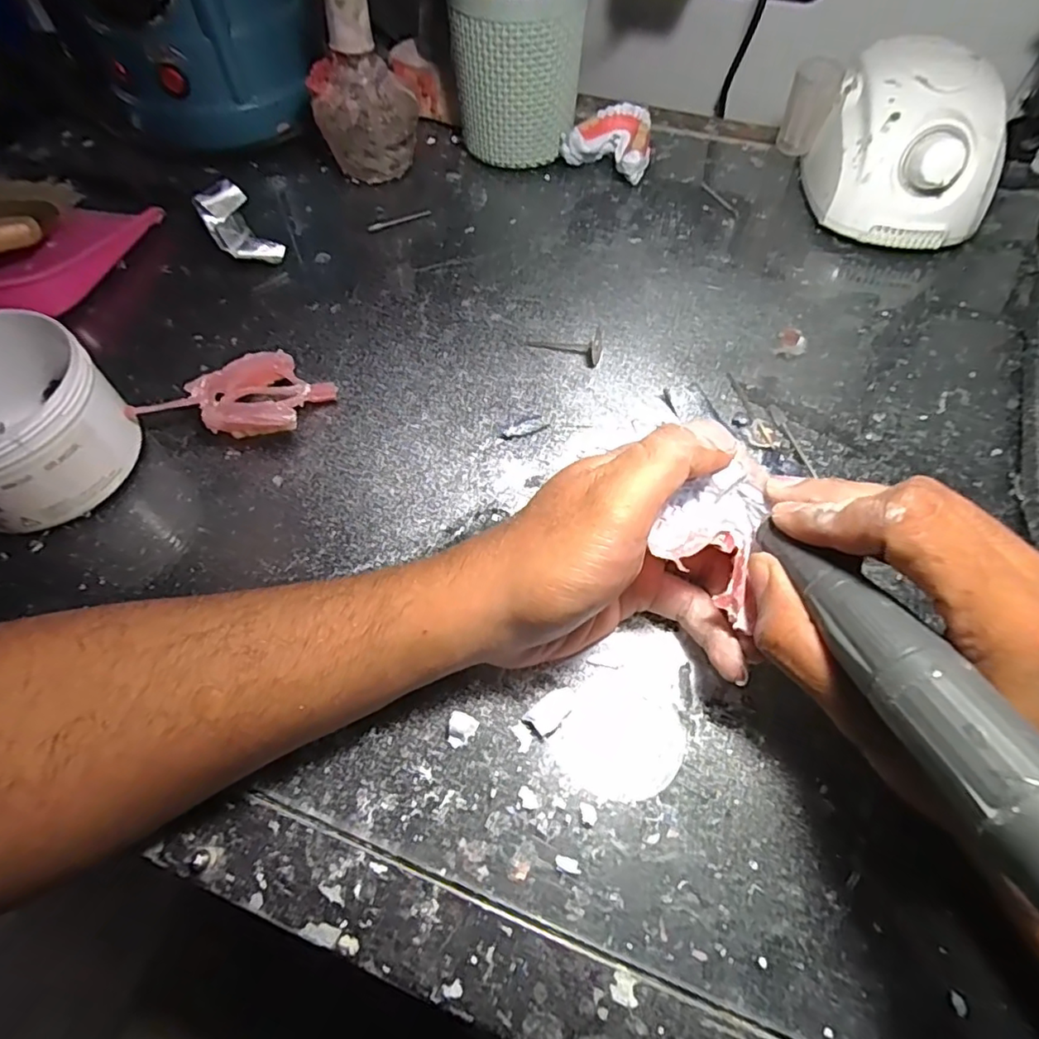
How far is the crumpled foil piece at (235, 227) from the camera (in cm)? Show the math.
Edge pixels: (215, 184), (278, 265)
Physical size ≈ 6.9 cm
Apparent size = √((278 − 215)² + (265 − 184)²) = 103 px
Focal length ≈ 580 px
Distance from the camera = focal length × physical size / apparent size = 580 × 6.9 / 103 = 38.9 cm
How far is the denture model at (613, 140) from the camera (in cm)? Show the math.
Edge pixels: (559, 147), (650, 147)
Physical size ≈ 7.0 cm
Apparent size = 650 − 559 = 91 px
Distance from the camera = focal length × physical size / apparent size = 580 × 7.0 / 91 = 44.6 cm
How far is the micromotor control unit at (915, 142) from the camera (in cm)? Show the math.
Edge pixels: (907, 34), (907, 249)
Physical size ≈ 14.8 cm
Apparent size = 249 − 34 = 215 px
Distance from the camera = focal length × physical size / apparent size = 580 × 14.8 / 215 = 39.9 cm
